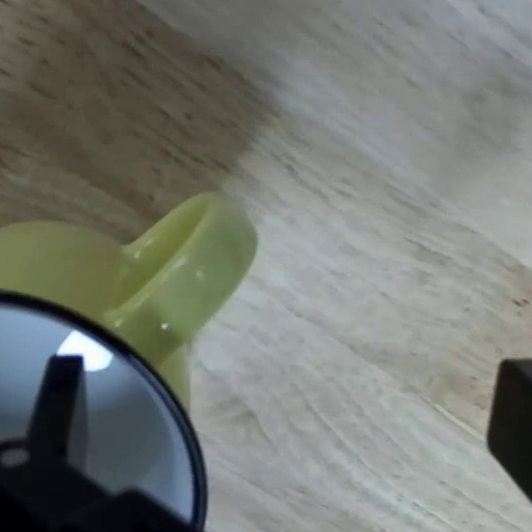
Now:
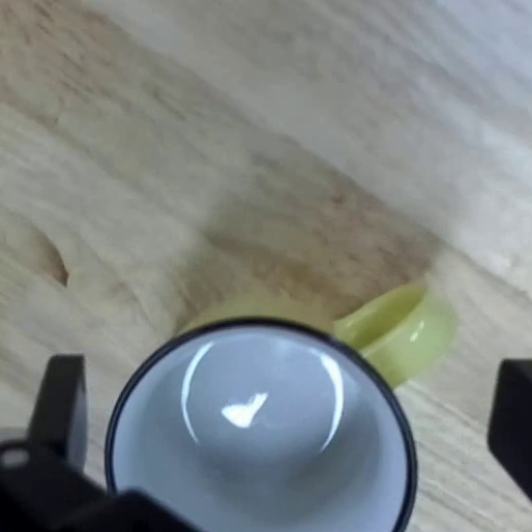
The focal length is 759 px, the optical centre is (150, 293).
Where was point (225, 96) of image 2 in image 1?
[386, 170]
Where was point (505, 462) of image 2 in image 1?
on the gripper
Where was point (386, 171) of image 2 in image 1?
out of view
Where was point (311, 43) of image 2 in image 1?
[511, 103]
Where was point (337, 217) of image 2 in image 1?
[519, 322]
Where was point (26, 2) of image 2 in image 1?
[109, 33]
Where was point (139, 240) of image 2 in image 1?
[258, 348]
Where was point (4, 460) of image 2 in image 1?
on the gripper
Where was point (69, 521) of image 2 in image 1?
on the gripper
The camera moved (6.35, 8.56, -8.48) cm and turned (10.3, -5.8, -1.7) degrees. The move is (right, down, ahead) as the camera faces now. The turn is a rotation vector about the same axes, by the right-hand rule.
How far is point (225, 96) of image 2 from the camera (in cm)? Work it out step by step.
Same point in image 1: (386, 170)
Lens distortion: small
With the camera's turn undone = (386, 170) rotated by (-10.3, 5.8, 1.7) degrees = (472, 314)
Disparity in x = 472 − 225 = 247 px
Pixels from centre = 472 − 150 = 322 px
Depth = (focal length × move right − pixels from centre × move ahead) ÷ disparity = (759 × 6.35 − 322 × (-8.48)) ÷ 247 = (4819.65 − (-2730.56)) ÷ 247 = 7550.21 ÷ 247 = 30.6 cm
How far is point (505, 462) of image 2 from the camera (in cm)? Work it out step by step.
Same point in image 1: it moves with the camera, so can't triangulate
Estimated depth ≈ 15.4 cm
